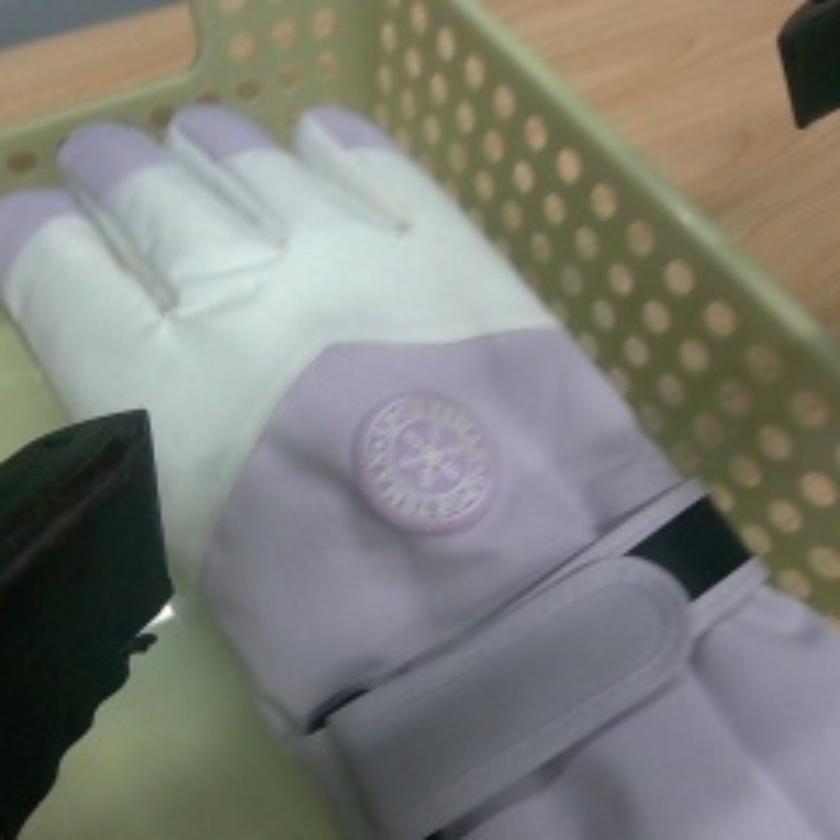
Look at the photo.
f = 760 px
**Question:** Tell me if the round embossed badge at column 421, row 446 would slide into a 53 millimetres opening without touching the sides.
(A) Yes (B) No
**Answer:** (A)

